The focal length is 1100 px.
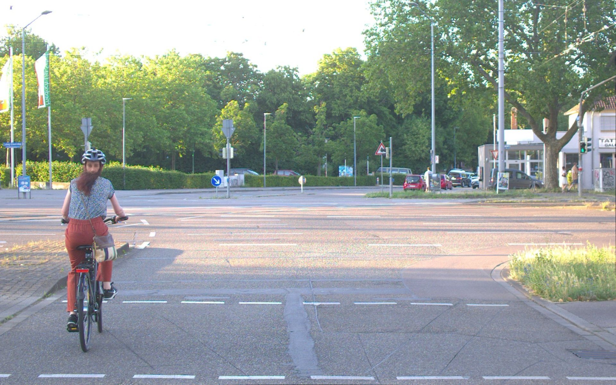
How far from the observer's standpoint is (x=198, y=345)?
10.1 m

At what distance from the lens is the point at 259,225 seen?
27664 mm

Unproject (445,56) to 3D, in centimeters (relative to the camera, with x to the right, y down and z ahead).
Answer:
(788, -742, 6228)

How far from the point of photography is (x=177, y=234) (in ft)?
81.1

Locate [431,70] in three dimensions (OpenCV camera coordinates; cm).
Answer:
(722, -675, 6323)

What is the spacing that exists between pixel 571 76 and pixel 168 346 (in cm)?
6246

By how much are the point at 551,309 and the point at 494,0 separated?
5183 cm

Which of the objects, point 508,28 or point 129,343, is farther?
point 508,28

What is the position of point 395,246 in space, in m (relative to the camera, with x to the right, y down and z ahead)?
(1.80, 1.17, 22.12)

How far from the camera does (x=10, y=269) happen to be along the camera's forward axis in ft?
51.3

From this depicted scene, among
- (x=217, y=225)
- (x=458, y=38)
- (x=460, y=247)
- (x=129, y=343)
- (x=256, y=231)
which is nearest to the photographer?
(x=129, y=343)

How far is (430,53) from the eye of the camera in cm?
6310

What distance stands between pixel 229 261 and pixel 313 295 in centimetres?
497

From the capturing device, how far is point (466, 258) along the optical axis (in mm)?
19738

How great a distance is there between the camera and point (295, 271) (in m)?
17.0

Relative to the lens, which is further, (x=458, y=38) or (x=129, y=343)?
(x=458, y=38)

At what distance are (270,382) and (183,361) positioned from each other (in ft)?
3.83

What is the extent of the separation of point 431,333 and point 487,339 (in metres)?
0.57

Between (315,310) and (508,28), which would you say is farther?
(508,28)

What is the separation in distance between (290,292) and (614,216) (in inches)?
760

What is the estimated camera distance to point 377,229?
26.2 m

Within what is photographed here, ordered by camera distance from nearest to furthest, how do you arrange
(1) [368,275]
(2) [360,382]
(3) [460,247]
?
(2) [360,382], (1) [368,275], (3) [460,247]

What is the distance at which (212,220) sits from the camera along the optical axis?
28877 millimetres
